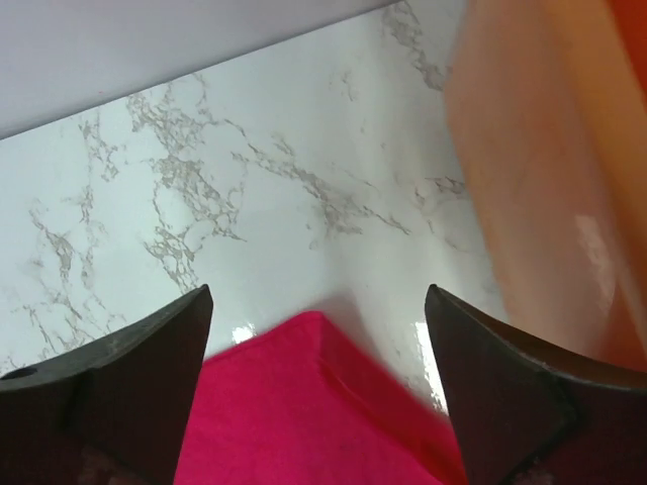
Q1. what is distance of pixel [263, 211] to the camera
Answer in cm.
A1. 24.6

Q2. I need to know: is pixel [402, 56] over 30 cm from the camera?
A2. No.

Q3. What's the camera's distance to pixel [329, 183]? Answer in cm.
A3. 24.1

